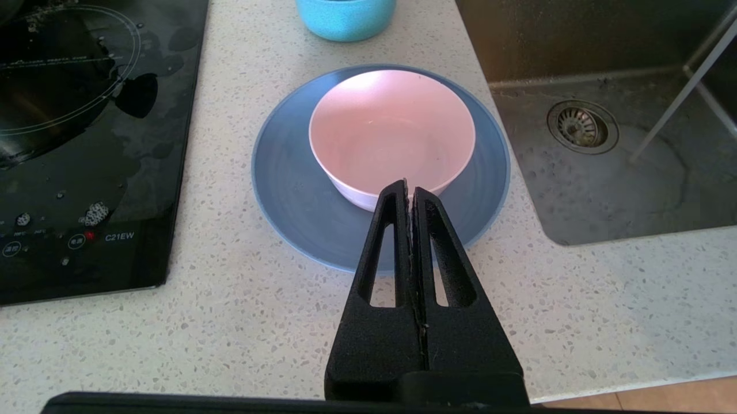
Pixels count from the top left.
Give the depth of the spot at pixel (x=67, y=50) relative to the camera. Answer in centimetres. about 38.0 cm
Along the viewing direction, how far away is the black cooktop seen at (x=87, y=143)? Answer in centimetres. about 32.5 cm
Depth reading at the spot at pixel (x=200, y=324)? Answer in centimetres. about 25.8 cm
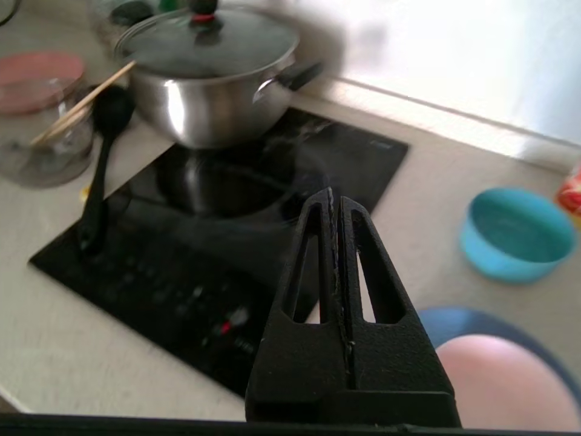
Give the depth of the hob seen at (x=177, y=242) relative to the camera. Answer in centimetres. about 46.1 cm
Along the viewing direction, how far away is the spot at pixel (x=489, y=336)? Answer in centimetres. about 33.5 cm
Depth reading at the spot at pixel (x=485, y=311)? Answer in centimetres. about 40.4 cm
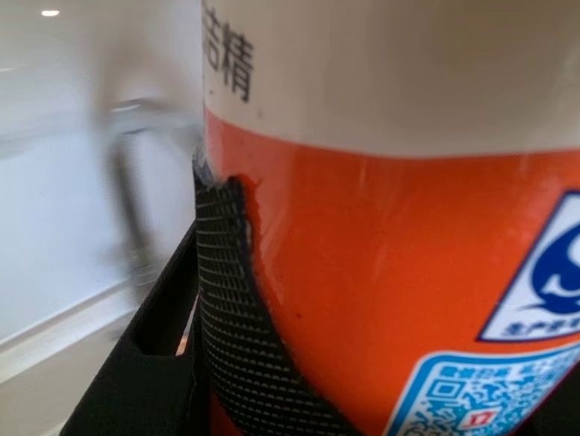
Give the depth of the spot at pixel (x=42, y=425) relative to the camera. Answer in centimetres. about 51.0 cm
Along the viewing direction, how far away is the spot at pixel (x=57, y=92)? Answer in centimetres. about 41.2 cm
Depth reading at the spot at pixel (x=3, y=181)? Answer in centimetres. about 41.9 cm
